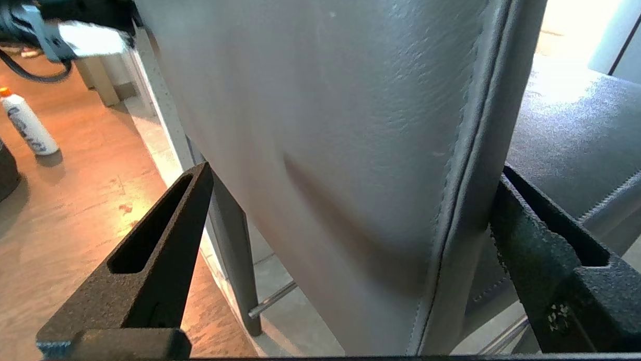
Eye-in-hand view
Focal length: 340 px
(1) Tell me the distance from the camera to the white bottle seen at (28, 125). A rough figure will do. Tell me briefly.
Solution: Estimated at 120 centimeters.
(2) Determine the additional camera distance of the surface at (89, 244) over the surface at (231, 101). A rough figure will do. Tell me briefly.
Solution: The surface at (89, 244) is farther by 74 centimeters.
(3) how far away is the surface at (67, 191) from the camera in this shot
A rough figure will do. Tell me briefly.
Solution: That's 111 centimeters.
(4) In this picture, how far from the camera is the surface at (72, 102)? A rough figure will do. Tell me briefly.
Solution: The depth is 164 centimeters.
